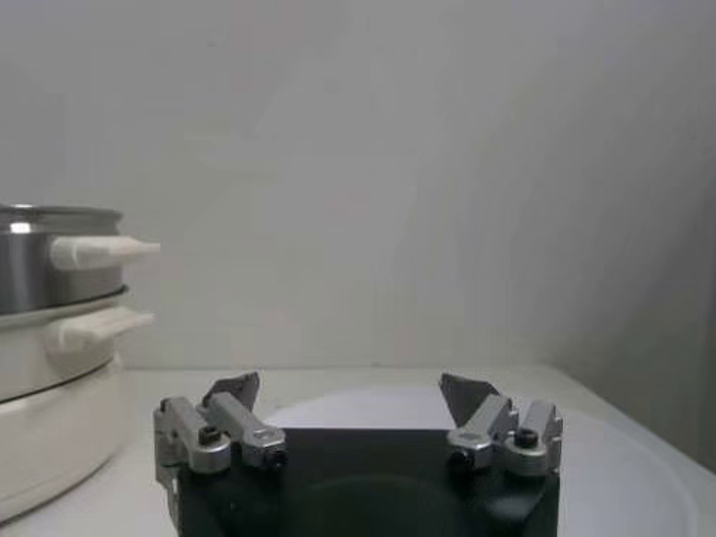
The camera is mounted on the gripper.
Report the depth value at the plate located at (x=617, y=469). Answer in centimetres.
Looks like 37.7 centimetres.
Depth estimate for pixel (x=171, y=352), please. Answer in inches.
Roughly 27.8 inches.
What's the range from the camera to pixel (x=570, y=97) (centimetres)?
69.1 centimetres or so.
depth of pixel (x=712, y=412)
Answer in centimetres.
It's about 75.4 centimetres away.
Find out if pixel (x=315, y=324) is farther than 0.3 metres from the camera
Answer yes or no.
Yes.
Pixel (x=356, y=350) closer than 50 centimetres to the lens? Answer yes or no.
No.
